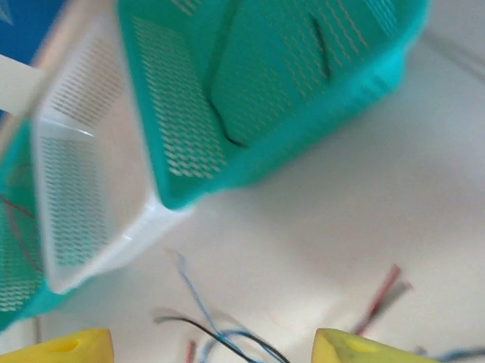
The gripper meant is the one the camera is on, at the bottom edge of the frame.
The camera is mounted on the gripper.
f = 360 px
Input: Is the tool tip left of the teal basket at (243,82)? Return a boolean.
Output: true
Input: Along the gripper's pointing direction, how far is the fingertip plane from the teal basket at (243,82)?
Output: 39.6 cm
